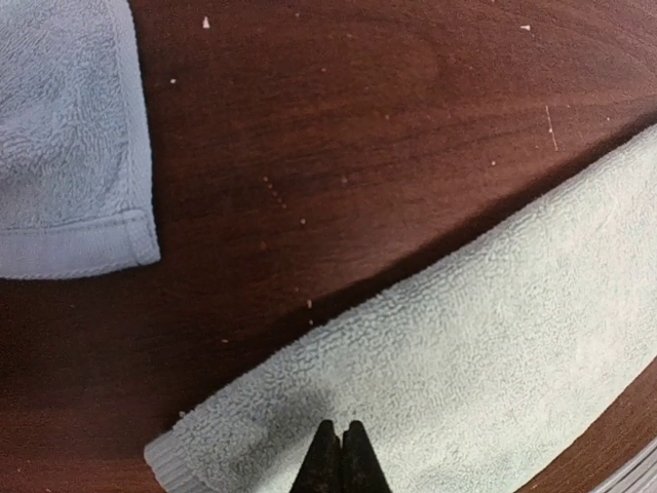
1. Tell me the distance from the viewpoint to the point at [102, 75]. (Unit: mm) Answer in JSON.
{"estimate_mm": 76}
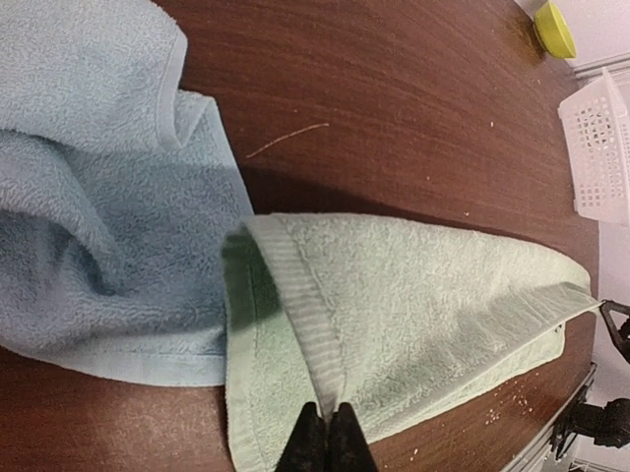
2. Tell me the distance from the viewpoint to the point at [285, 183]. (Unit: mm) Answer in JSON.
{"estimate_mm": 170}
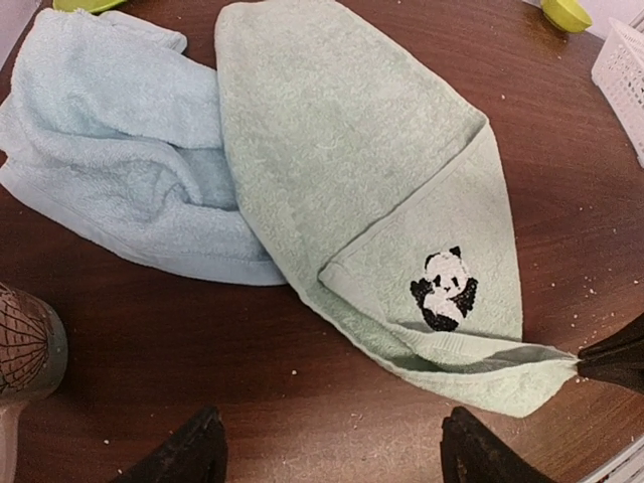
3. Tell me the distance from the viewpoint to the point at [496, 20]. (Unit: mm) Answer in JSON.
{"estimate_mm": 382}
